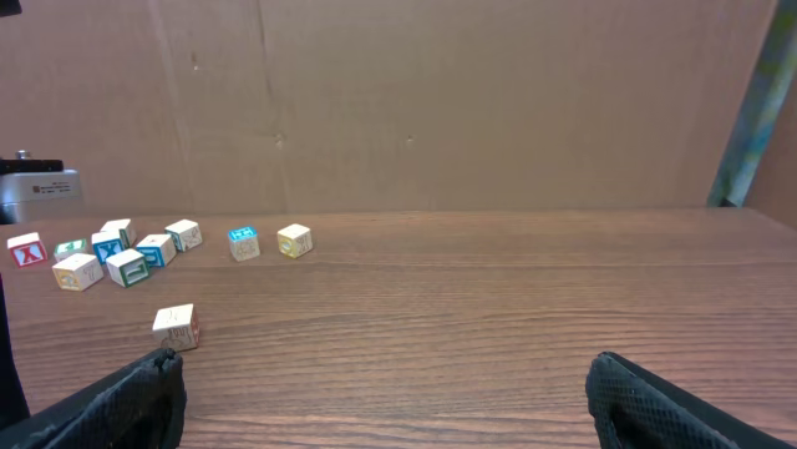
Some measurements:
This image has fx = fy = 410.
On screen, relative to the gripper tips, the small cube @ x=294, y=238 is higher.
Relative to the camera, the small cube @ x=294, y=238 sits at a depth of 0.501 meters.
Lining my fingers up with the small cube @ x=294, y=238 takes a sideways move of 0.127 meters left.
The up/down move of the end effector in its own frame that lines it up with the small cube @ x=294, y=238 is 0.155 meters down.
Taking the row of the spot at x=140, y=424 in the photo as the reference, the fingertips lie above it.
